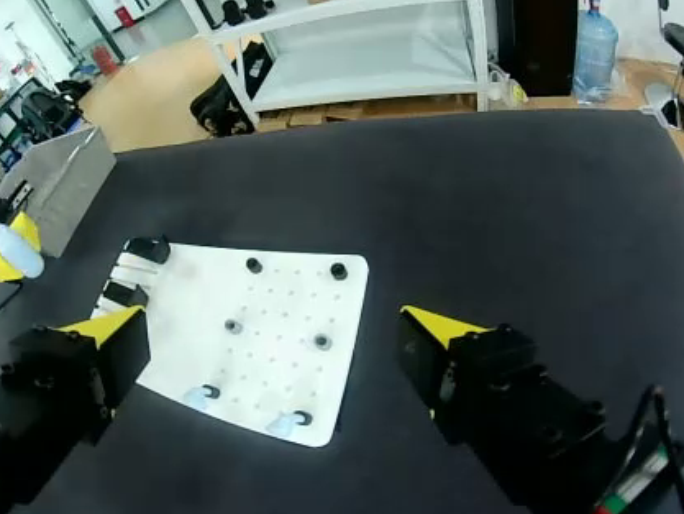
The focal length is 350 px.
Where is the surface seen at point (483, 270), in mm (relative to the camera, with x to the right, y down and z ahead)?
(115, 14, 268)

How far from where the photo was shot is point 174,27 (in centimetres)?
291.2

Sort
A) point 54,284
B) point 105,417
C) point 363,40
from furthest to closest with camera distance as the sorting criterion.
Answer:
point 363,40 → point 54,284 → point 105,417

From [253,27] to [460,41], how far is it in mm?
999

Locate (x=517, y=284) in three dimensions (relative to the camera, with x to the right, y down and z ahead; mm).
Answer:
(141, 28, 254)

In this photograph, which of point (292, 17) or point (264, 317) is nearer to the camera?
point (264, 317)

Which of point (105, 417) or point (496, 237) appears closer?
point (105, 417)

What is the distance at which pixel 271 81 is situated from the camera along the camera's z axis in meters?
1.621

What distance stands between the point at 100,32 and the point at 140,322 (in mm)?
4681

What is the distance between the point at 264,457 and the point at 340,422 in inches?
2.52

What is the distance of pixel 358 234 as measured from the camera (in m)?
0.315

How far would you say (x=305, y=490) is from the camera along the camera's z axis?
0.699 ft

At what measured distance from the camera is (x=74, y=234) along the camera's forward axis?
429 mm

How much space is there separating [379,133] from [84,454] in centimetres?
48.3

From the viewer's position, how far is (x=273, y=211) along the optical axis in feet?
1.157

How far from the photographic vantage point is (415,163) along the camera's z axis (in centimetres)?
33.9

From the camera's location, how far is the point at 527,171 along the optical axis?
30.1cm

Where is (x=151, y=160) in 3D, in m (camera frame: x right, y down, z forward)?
(-0.298, -0.146, 0.472)

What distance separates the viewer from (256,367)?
26.8cm

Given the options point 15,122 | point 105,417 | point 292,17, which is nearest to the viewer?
point 105,417

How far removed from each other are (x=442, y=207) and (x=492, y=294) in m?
0.094

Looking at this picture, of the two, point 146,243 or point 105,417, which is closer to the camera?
point 105,417

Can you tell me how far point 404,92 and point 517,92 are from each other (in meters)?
0.506
